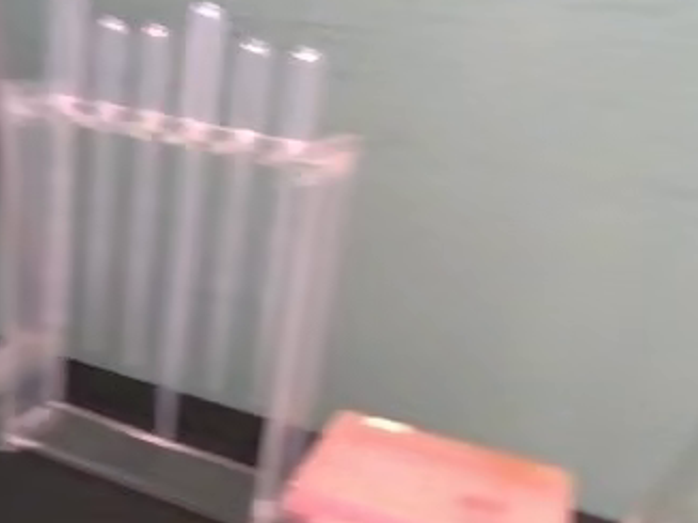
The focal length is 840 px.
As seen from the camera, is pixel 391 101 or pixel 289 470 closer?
pixel 289 470

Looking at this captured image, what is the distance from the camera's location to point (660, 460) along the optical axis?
2.530 feet

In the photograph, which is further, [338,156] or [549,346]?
[549,346]

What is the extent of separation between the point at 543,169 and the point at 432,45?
138 mm

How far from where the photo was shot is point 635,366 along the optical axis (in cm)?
75.4

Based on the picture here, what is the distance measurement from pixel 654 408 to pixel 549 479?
1.381ft

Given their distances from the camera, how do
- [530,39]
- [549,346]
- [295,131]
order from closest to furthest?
[295,131] → [530,39] → [549,346]

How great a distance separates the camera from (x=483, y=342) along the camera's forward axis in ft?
2.587

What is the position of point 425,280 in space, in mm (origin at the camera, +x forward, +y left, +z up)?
(788, -69, -19)

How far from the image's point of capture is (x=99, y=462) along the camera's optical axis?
1.382ft

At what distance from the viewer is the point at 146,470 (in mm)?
424

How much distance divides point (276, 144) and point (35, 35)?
56.9 cm

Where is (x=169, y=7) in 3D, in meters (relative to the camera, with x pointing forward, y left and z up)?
(0.783, 0.165, 0.230)

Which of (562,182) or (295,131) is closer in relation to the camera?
(295,131)

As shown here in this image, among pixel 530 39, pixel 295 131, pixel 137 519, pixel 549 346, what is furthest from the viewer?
pixel 549 346

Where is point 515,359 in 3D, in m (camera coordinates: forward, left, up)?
(0.784, -0.150, -0.091)

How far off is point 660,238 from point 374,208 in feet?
0.787

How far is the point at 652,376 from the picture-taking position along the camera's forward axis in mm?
751

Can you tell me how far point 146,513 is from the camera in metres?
0.394

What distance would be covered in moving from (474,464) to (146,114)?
21.7cm

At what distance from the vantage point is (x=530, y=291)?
0.765 metres

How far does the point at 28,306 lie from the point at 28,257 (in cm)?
2.7

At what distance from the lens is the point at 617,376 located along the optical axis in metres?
0.762
